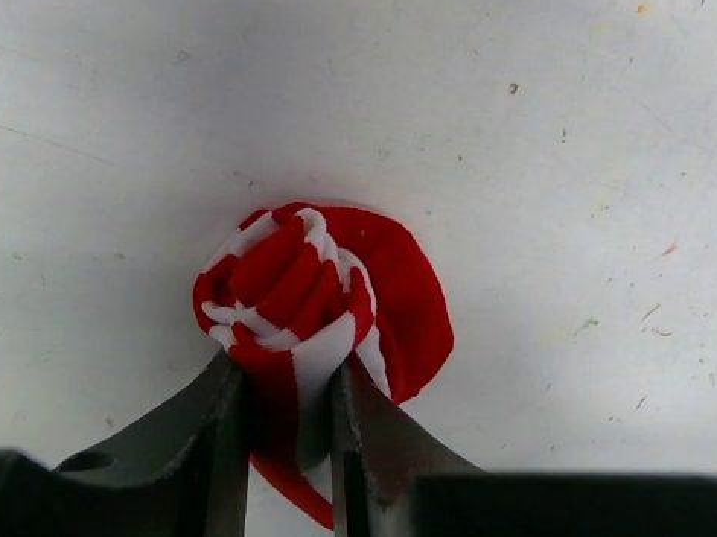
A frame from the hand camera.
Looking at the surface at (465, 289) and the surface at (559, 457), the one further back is the surface at (559, 457).
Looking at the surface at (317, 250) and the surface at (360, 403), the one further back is the surface at (317, 250).
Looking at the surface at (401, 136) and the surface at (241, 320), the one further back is the surface at (401, 136).
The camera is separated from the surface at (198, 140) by 0.135 m.
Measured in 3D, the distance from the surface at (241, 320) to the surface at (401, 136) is 0.064 m.
